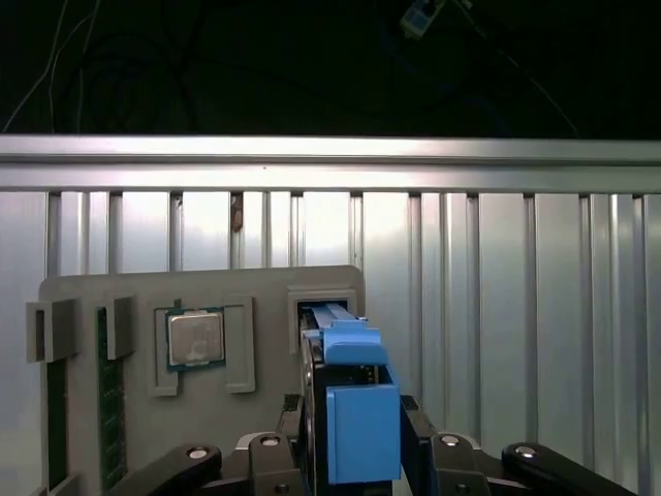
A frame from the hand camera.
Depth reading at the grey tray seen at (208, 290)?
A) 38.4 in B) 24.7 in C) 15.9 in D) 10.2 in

D

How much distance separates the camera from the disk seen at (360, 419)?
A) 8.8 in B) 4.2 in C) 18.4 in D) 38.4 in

B

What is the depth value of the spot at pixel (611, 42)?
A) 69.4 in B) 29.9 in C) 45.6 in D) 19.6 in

C

